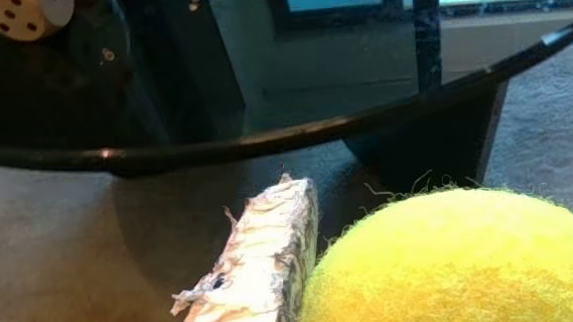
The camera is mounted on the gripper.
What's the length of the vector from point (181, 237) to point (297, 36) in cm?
52.7 centimeters.
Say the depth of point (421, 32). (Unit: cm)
48.5 centimeters.
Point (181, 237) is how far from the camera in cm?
96.5 centimeters.
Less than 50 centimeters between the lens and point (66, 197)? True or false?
False.
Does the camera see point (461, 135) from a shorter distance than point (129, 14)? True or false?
False.
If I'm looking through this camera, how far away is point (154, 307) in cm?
89.1 centimeters.
